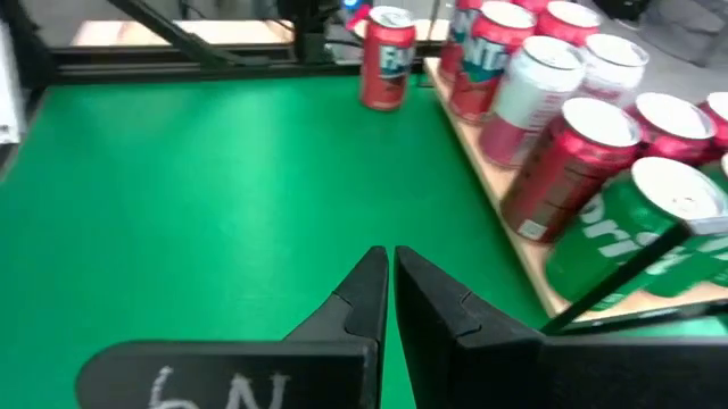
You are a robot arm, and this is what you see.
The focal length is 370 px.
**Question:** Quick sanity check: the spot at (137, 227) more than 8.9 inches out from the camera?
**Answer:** Yep

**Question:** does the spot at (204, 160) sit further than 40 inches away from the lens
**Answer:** Nope

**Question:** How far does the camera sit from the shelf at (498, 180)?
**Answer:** Around 15.5 inches

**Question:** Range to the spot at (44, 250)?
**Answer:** Around 13.5 inches

